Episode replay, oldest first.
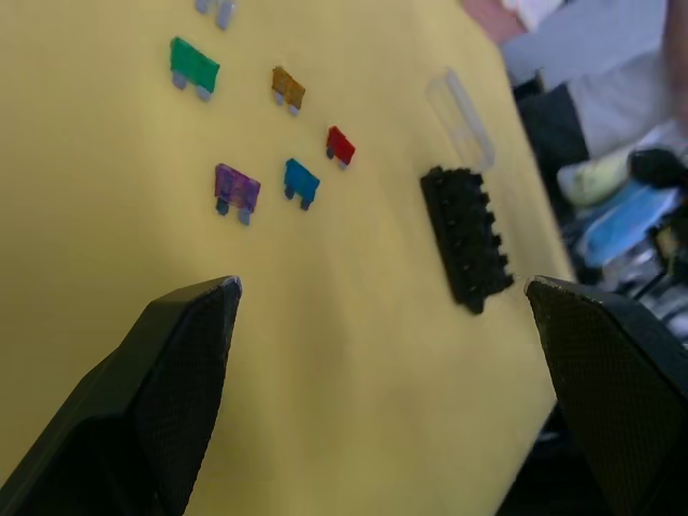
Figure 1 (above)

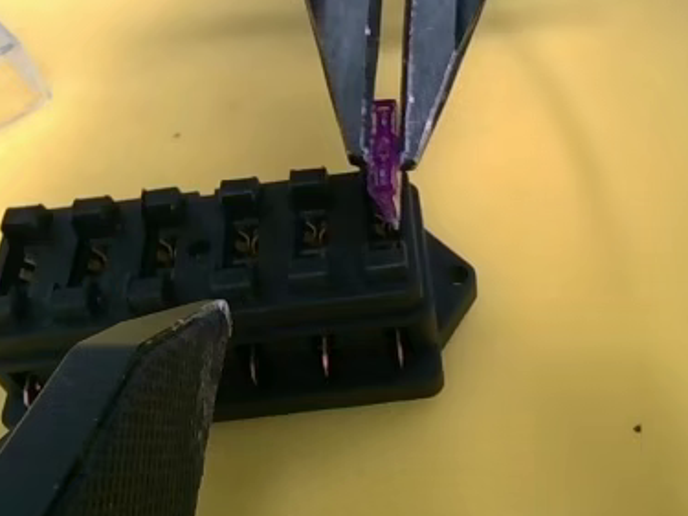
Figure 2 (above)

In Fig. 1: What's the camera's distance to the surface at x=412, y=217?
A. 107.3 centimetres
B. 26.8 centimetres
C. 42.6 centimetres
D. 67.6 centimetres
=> B
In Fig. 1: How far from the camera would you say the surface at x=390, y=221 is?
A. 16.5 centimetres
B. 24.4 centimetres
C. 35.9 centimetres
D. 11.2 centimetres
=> B
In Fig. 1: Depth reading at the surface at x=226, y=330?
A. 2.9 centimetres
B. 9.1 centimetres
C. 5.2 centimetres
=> B
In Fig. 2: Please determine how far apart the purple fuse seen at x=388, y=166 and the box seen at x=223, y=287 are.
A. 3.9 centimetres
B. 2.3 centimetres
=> A
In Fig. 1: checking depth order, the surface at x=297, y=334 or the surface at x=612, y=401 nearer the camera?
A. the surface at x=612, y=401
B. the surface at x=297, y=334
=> A
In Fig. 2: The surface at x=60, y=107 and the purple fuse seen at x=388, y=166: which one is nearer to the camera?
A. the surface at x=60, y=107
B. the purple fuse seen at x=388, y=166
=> B
